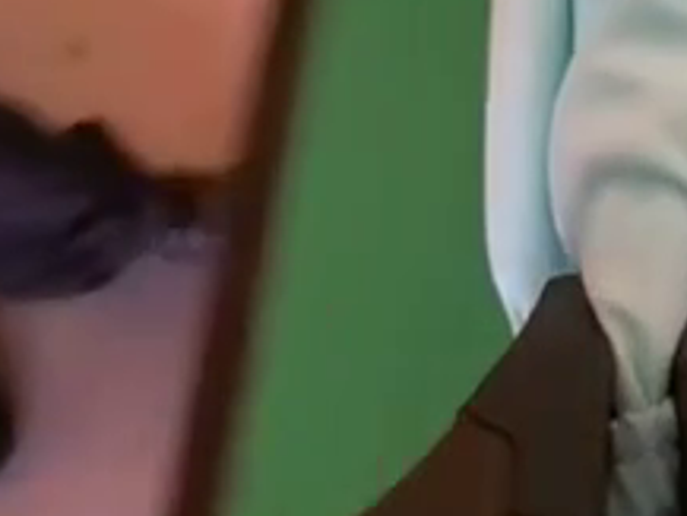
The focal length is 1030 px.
Camera distance of pixel (378,11), in centimeters?
=> ~32.5 cm
How far is pixel (289,378) from where the picture was taken, in centimeters?
=> ~30.3 cm
How far is pixel (368,292) from me, looking through this camera, in centimeters?
=> ~30.3 cm
I need to know which of pixel (558,381) and pixel (267,156) is farther from the camera.
=> pixel (267,156)
how far away is pixel (330,185) from the camera in this shot
In centimeters, please.
=> ~31.5 cm
What depth does the camera see pixel (239,371) at, in centimeters?
=> ~31.0 cm
How long would a straight line from pixel (330,185) to pixel (368,292) be, in centimeters?
=> ~3.6 cm
